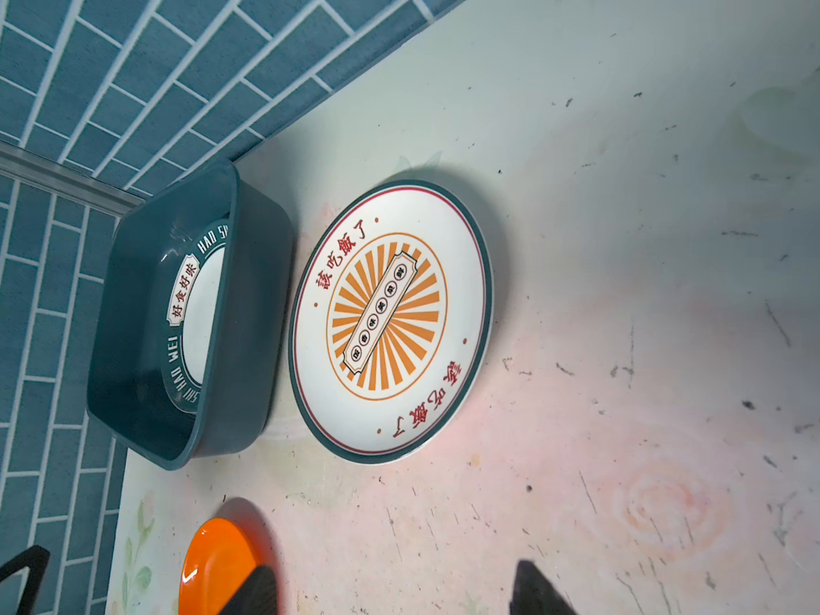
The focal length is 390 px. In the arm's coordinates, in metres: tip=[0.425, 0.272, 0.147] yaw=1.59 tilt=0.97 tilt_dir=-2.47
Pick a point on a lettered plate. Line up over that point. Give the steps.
Lettered plate: pixel (391, 319)
Going straight down, the gripper lands at: (561, 523)
Offset right in the picture ~ -0.099 m
Offset up in the picture ~ 0.120 m
Picture right, in the arm's axes = (cos(yaw), sin(yaw)) = (cos(1.59), sin(1.59)) = (-0.019, 1.000)
Picture up, in the arm's axes = (-sin(yaw), cos(yaw)) = (-1.000, -0.019)
Move = offset right * picture right + offset up * picture up = -0.099 * (-0.019, 1.000) + 0.120 * (-1.000, -0.019) = (-0.118, -0.101) m
New position = tip + move = (0.425, 0.272) + (-0.118, -0.101) = (0.307, 0.171) m
Length of the move = sqrt((-0.118)**2 + (-0.101)**2) = 0.155 m
Lined up already (within 0.02 m)? 0.155 >= 0.02, so no
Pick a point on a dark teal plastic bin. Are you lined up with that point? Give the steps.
Dark teal plastic bin: pixel (234, 343)
Going straight down, the gripper lands at: (561, 523)
Offset right in the picture ~ -0.216 m
Offset up in the picture ~ 0.115 m
Picture right, in the arm's axes = (cos(yaw), sin(yaw)) = (cos(1.59), sin(1.59)) = (-0.019, 1.000)
Picture up, in the arm's axes = (-sin(yaw), cos(yaw)) = (-1.000, -0.019)
Move = offset right * picture right + offset up * picture up = -0.216 * (-0.019, 1.000) + 0.115 * (-1.000, -0.019) = (-0.111, -0.218) m
New position = tip + move = (0.425, 0.272) + (-0.111, -0.218) = (0.314, 0.054) m
Length of the move = sqrt((-0.111)**2 + (-0.218)**2) = 0.245 m
Lined up (within 0.02 m)? 0.245 >= 0.02, so no
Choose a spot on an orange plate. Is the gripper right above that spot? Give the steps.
Orange plate: pixel (222, 558)
Going straight down, the gripper lands at: (561, 523)
Offset right in the picture ~ -0.307 m
Offset up in the picture ~ -0.051 m
Picture right, in the arm's axes = (cos(yaw), sin(yaw)) = (cos(1.59), sin(1.59)) = (-0.019, 1.000)
Picture up, in the arm's axes = (-sin(yaw), cos(yaw)) = (-1.000, -0.019)
Move = offset right * picture right + offset up * picture up = -0.307 * (-0.019, 1.000) + (-0.051) * (-1.000, -0.019) = (0.057, -0.306) m
New position = tip + move = (0.425, 0.272) + (0.057, -0.306) = (0.482, -0.034) m
Length of the move = sqrt(0.057**2 + (-0.306)**2) = 0.311 m
Lined up (within 0.02 m)? 0.311 >= 0.02, so no
